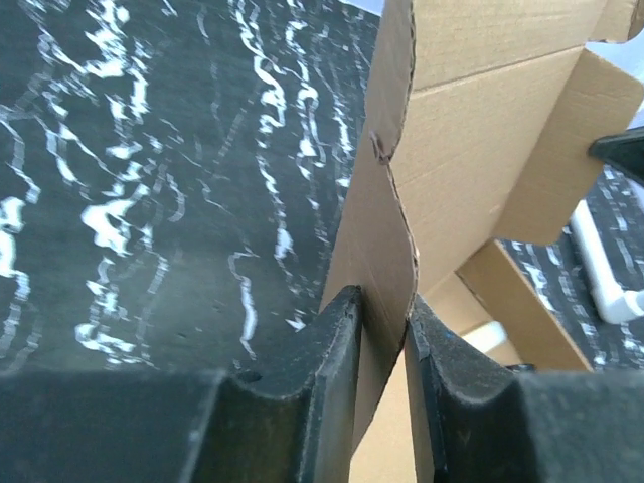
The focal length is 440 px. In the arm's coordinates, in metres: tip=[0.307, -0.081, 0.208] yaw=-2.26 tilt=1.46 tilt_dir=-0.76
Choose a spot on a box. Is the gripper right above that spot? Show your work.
Box: at (494, 100)
Where the gripper would land: (223, 402)
Error right in the image ≈ 0.053 m
Error up in the image ≈ 0.116 m
Image right, in the arm's axes = (cos(yaw), sin(yaw)) = (cos(-2.26), sin(-2.26)) = (-0.636, -0.772)
Image up, in the arm's axes = (-sin(yaw), cos(yaw)) = (0.772, -0.636)
Move = error right × image right + error up × image up = 0.053 × (-0.636, -0.772) + 0.116 × (0.772, -0.636) = (0.056, -0.115) m
Target = tip + move = (0.307, -0.081) + (0.056, -0.115) = (0.363, -0.196) m
Length of the move = √(0.056² + (-0.115)²) = 0.128 m
Lined up (within 0.02 m)? 0.128 ≥ 0.02, so no
